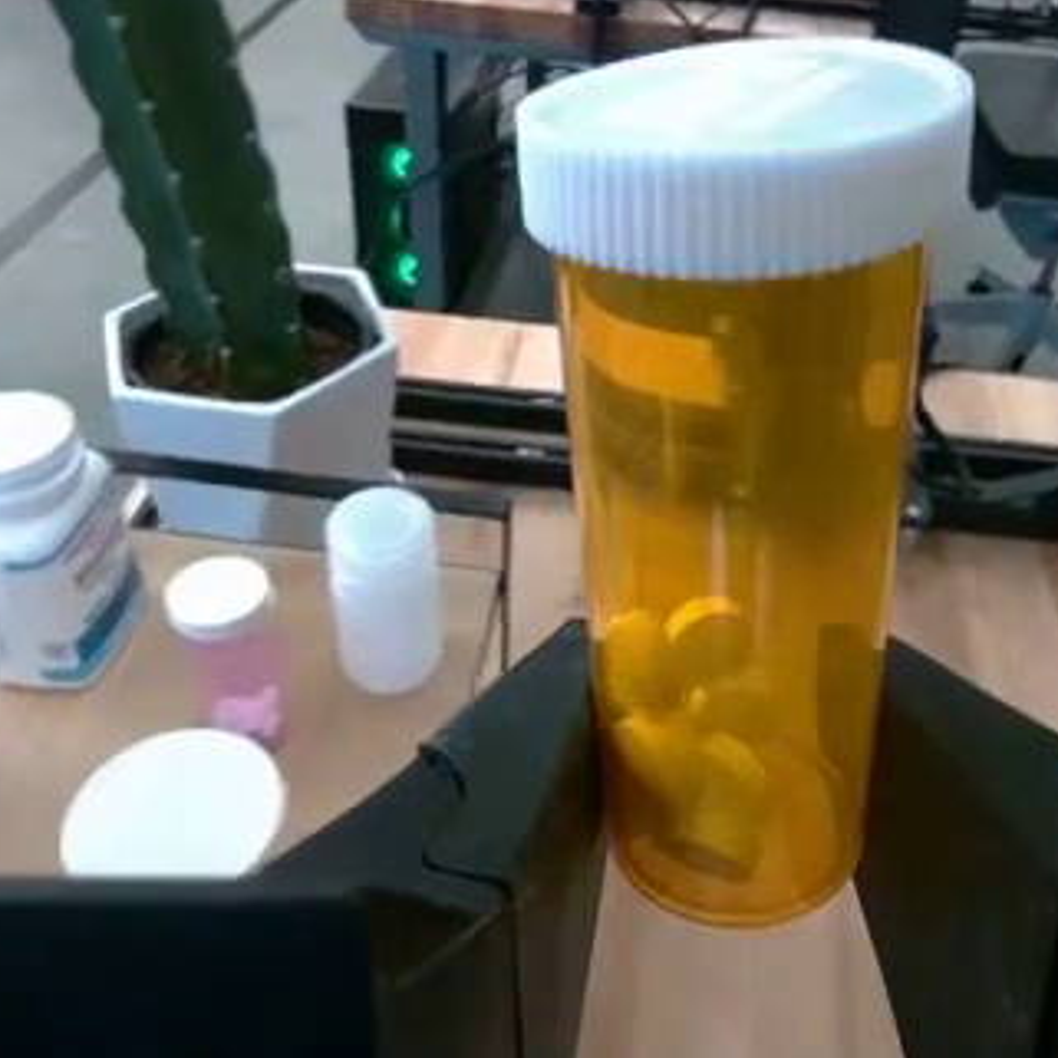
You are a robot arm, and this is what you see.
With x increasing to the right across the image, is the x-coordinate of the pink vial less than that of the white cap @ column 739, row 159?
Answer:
Yes
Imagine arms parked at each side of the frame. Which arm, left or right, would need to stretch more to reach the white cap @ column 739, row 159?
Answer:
Left
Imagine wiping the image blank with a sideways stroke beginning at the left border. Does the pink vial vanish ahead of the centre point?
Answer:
Yes
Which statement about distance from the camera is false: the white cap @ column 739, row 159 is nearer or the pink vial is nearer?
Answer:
The pink vial is nearer
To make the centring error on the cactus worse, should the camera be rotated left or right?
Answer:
Right
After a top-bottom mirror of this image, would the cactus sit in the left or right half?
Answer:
Left
